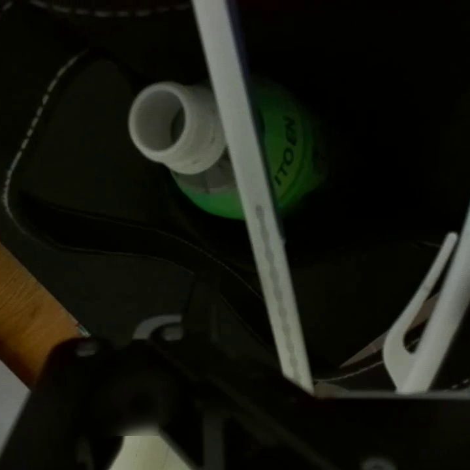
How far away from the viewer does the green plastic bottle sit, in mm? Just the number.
163
